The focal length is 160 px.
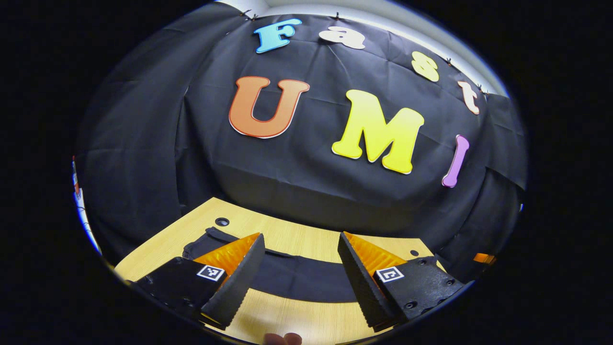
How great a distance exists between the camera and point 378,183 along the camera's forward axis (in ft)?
1.88

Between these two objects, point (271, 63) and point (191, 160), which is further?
point (191, 160)

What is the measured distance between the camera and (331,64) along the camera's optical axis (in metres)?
0.48

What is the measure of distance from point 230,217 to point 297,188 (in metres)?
0.30

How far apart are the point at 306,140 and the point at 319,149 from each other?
60 mm

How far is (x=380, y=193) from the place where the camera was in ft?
1.92

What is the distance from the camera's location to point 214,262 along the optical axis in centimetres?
7.8

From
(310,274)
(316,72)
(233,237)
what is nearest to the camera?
(310,274)

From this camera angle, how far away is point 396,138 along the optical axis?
0.52m

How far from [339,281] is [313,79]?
0.81 m

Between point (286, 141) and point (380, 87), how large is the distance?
0.46m

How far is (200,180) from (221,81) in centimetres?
56.4

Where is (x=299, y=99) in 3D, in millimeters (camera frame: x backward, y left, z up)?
(-527, 27, 334)

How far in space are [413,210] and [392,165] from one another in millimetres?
316

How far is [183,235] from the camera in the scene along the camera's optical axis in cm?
33.4

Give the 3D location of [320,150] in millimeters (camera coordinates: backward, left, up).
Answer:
(-551, -50, 105)

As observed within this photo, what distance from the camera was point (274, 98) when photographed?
1.764 feet

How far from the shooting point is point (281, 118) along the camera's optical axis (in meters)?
0.55

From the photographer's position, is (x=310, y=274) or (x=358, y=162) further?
(x=358, y=162)

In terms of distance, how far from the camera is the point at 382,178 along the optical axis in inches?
22.37

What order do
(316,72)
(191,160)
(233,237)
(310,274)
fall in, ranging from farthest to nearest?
(191,160)
(316,72)
(233,237)
(310,274)

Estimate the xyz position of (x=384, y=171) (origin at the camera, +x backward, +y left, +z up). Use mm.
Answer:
(-563, -314, 17)
